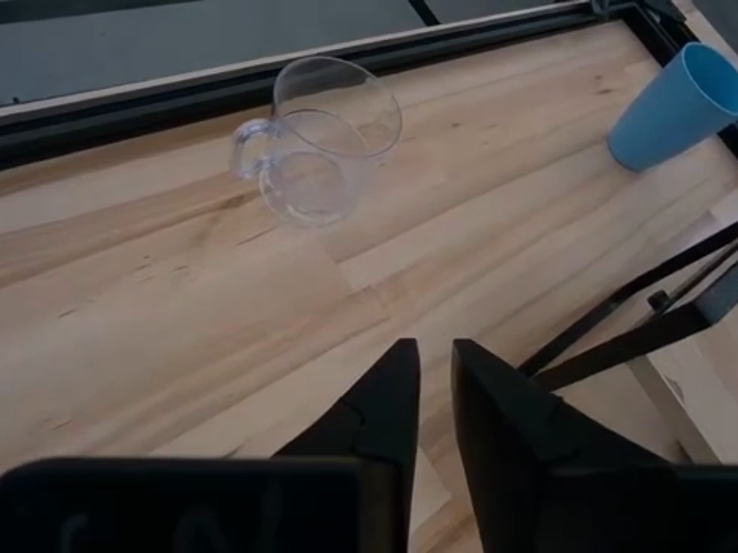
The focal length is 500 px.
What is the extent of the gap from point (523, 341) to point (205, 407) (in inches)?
8.50

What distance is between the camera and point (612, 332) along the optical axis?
38.1cm

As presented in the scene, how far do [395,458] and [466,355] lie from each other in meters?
0.038

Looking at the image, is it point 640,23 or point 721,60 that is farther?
point 640,23

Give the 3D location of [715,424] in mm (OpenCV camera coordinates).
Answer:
(137, 59, 188)

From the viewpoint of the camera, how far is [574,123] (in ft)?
1.567

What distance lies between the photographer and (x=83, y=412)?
0.251 meters

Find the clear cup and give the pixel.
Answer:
(317, 139)

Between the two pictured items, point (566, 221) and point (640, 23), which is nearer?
point (566, 221)

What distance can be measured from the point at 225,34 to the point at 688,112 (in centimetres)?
141.1

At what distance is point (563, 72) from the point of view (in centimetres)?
50.7

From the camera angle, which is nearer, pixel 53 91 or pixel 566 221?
pixel 566 221

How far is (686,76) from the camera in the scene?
0.396 meters

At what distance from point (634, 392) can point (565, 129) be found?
0.251 m

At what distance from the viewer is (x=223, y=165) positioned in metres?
0.332

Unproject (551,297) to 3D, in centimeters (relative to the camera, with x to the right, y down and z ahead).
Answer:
(14.1, 1.6, 37.7)

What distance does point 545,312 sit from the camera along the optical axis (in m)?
0.369

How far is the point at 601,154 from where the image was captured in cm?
47.1
